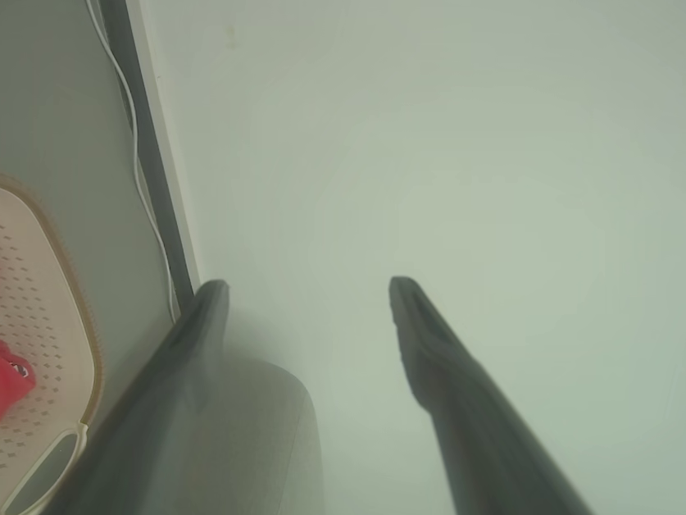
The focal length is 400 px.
Estimate depth: point (x=333, y=175).
Options: 69.6 cm | 227.2 cm | 103.2 cm | 153.1 cm
69.6 cm
Could you estimate how far point (x=343, y=418) is from the camera?
Options: 62.9 cm | 163.9 cm | 101.5 cm | 38.9 cm
101.5 cm
Tell me the distance between point (x=333, y=175) and point (x=343, y=418).
Options: 135.8 cm | 288.5 cm | 64.0 cm
64.0 cm
Less than 10 cm from the camera: is that where point (x=24, y=483) is?
Options: Yes | No
No
